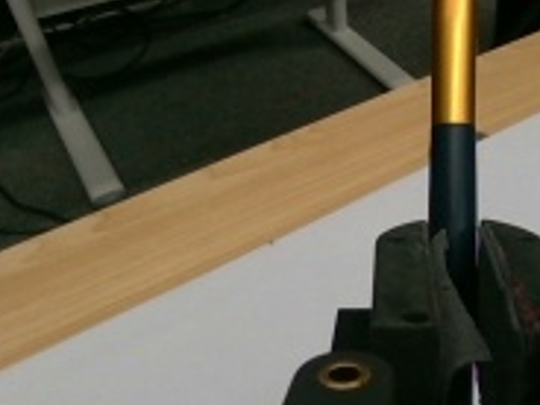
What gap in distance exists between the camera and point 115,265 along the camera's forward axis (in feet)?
1.225

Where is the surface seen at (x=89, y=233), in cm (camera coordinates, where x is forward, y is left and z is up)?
(39.5, 10.2, -1.9)

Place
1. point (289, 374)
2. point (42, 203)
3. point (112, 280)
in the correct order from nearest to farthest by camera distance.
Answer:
point (289, 374)
point (112, 280)
point (42, 203)

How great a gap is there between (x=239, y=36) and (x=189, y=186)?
158.3cm

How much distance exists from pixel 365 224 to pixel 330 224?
0.063 feet

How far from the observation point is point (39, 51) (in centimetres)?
155.2

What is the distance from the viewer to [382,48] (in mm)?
1811

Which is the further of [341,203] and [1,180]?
[1,180]

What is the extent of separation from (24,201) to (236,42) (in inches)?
29.16

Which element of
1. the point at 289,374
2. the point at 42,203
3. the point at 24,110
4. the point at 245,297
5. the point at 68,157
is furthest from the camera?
the point at 24,110

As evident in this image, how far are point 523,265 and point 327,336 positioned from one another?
8.55 inches

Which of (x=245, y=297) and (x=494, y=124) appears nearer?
(x=245, y=297)

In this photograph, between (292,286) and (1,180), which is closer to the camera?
(292,286)

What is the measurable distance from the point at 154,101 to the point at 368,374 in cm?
170.5

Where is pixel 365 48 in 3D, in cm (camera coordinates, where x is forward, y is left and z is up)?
(176.2, -26.6, 42.2)

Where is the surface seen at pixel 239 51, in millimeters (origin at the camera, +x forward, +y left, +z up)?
(1863, 76, 420)

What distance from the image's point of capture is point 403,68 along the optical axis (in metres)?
1.714

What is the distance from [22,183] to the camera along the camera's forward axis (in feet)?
5.104

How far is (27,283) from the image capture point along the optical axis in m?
0.372

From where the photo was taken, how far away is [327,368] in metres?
0.071

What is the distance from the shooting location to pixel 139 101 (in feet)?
5.685

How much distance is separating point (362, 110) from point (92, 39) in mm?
1688

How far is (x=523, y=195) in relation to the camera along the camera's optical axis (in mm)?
343
